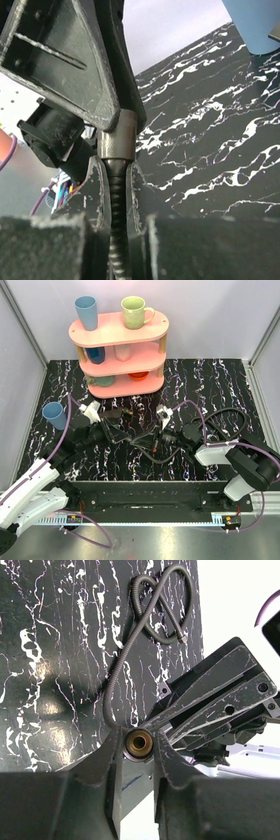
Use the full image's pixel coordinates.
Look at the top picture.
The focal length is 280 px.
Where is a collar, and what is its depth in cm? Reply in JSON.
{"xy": [119, 137], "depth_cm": 13.6}
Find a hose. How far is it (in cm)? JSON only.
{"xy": [119, 241], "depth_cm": 12.2}
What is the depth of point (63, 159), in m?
0.408
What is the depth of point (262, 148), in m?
0.337
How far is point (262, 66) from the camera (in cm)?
43.7
